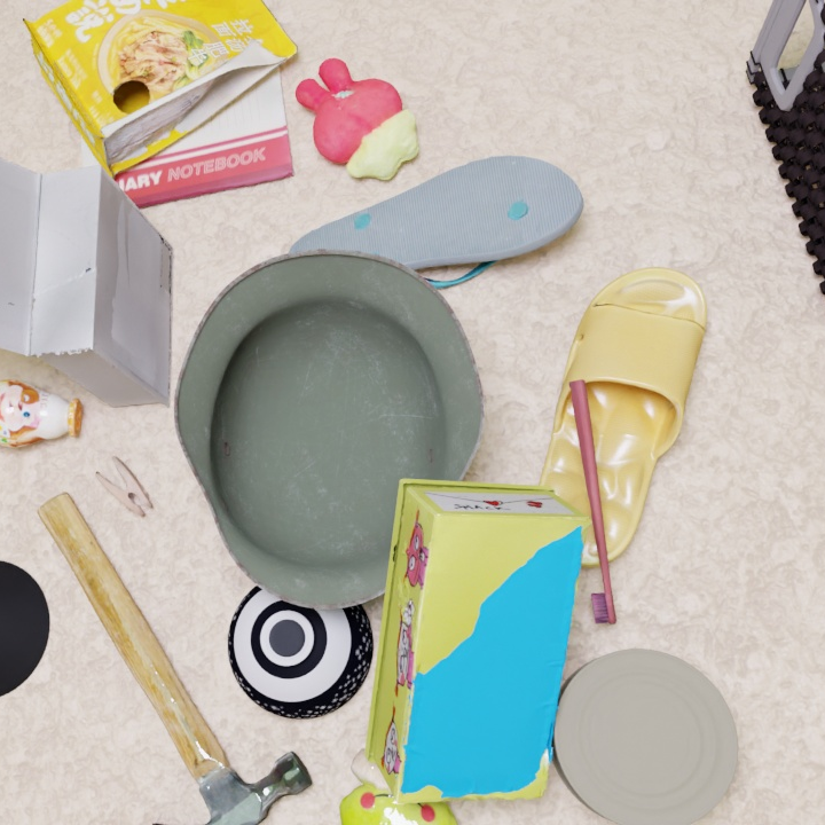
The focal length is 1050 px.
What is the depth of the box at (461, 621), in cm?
75.1
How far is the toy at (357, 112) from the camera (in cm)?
98.4
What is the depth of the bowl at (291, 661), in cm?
84.7
